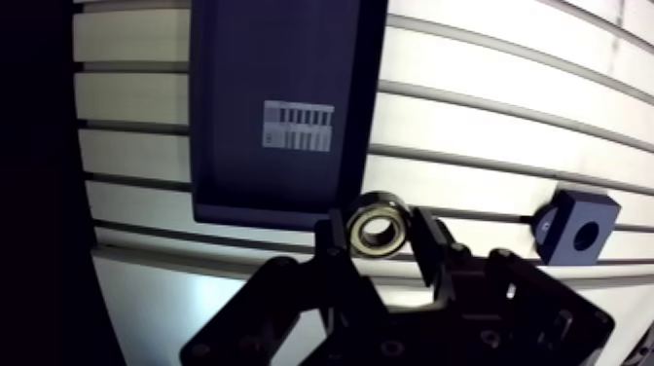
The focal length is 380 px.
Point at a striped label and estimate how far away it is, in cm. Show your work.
Pixel: (296, 121)
Edge pixels: (264, 123), (331, 128)
Size in pixels = sqrt((331 - 264)^2 + (128 - 123)^2) = 67 px
True size ≈ 4.9 cm
Distance = focal length * true size / size in pixels = 380 * 4.9 / 67 = 27.8 cm
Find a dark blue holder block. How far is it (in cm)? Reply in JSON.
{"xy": [573, 224], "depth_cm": 29.1}
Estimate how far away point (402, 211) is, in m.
0.17
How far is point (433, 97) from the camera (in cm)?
27.4
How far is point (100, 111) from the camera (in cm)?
27.0
